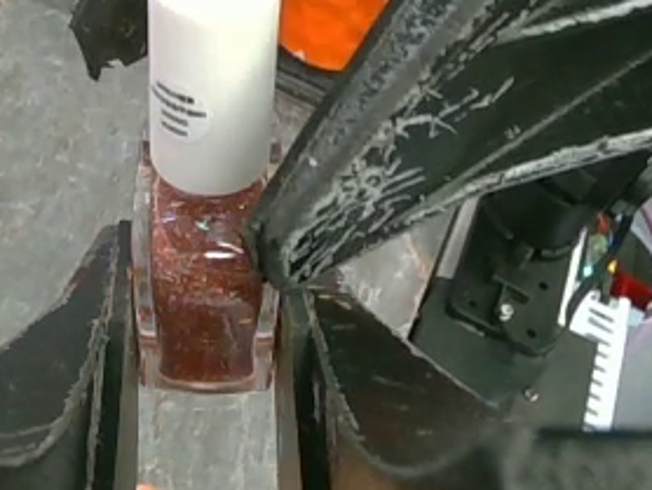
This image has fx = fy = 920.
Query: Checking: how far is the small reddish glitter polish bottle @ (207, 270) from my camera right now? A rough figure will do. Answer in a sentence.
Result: It's 5 inches away.
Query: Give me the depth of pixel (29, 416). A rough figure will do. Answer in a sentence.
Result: It's roughly 3 inches from the lens.
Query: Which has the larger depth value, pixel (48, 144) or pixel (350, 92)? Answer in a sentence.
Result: It would be pixel (48, 144).
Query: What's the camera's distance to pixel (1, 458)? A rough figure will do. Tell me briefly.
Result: Estimated at 3 inches.
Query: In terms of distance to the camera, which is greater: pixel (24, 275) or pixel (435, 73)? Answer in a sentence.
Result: Pixel (24, 275) is the more distant one.
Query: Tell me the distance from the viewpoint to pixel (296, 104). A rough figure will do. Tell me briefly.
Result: Close to 26 inches.
